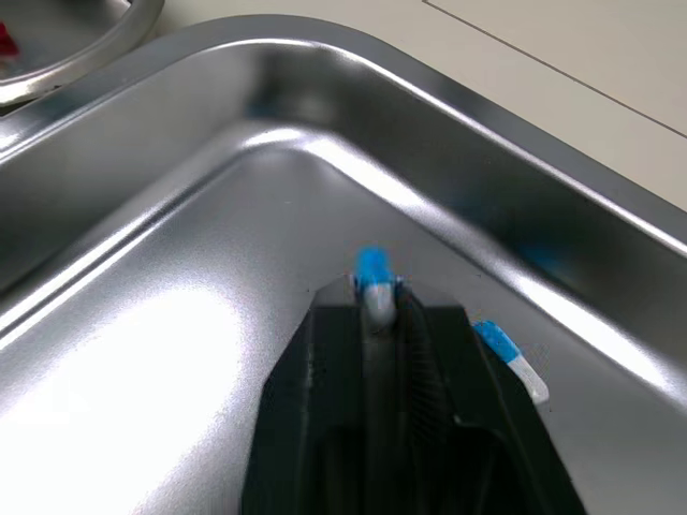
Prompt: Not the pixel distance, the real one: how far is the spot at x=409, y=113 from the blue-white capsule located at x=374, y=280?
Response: approx. 1.8 inches

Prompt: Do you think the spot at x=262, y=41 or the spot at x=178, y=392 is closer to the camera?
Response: the spot at x=178, y=392

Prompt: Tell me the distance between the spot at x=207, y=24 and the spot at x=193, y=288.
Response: approx. 2.9 inches

